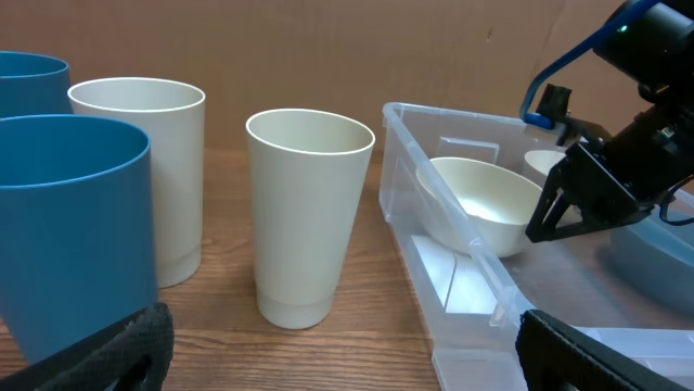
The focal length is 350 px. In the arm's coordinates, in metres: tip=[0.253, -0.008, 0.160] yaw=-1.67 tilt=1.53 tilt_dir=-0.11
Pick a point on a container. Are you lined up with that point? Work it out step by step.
Container: at (589, 282)
Spot straight below the gripper: below the picture
Offset right in the picture ≈ 0.314 m
Offset up in the picture ≈ 0.244 m
Picture right, in the arm's axes = (cos(yaw), sin(yaw)) = (cos(-1.67), sin(-1.67)) = (-0.099, -0.995)
Picture up, in the arm's axes = (-sin(yaw), cos(yaw)) = (0.995, -0.099)
Move = offset right × picture right + offset up × picture up = 0.314 × (-0.099, -0.995) + 0.244 × (0.995, -0.099) = (0.212, -0.337) m
New position = tip + move = (0.253, -0.008) + (0.212, -0.337) = (0.465, -0.345) m
Distance to move = √(0.212² + (-0.337)²) = 0.398 m
Lined up (within 0.02 m)? 0.398 ≥ 0.02, so no
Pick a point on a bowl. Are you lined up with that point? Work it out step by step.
Bowl: at (497, 196)
Spot straight below the gripper: below the picture
Offset right in the picture ≈ 0.227 m
Offset up in the picture ≈ 0.355 m
Picture right, in the arm's axes = (cos(yaw), sin(yaw)) = (cos(-1.67), sin(-1.67)) = (-0.099, -0.995)
Picture up, in the arm's axes = (-sin(yaw), cos(yaw)) = (0.995, -0.099)
Move = offset right × picture right + offset up × picture up = 0.227 × (-0.099, -0.995) + 0.355 × (0.995, -0.099) = (0.331, -0.261) m
New position = tip + move = (0.253, -0.008) + (0.331, -0.261) = (0.584, -0.269) m
Distance to move = √(0.331² + (-0.261)²) = 0.422 m
Lined up (within 0.02 m)? 0.422 ≥ 0.02, so no
